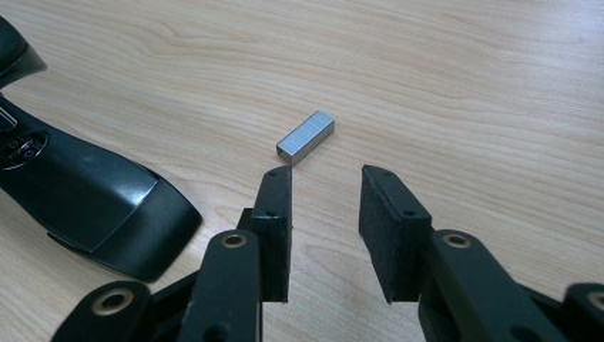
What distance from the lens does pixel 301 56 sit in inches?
8.90

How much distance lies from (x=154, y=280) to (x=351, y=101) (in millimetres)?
146

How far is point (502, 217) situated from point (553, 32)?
0.174 m

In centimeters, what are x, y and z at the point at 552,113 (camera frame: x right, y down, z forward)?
(14.8, -3.4, 18.2)

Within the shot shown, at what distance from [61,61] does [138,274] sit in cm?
20.5

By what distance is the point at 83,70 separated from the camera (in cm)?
23.2

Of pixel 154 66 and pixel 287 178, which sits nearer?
pixel 287 178

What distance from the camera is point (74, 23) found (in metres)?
0.272

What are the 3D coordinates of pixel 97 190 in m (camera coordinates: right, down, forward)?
(-0.099, 0.010, 0.150)

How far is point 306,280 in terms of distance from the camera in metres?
0.134

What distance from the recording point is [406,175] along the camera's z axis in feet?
0.533

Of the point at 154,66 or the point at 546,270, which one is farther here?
the point at 154,66

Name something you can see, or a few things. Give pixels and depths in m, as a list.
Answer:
- staple block [305, 136]: 0.169 m

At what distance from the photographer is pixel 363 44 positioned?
230 mm

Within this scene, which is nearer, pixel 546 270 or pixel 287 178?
pixel 287 178

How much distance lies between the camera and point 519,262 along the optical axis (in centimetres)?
13.4

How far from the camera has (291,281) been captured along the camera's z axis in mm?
134

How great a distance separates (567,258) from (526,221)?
0.021 meters
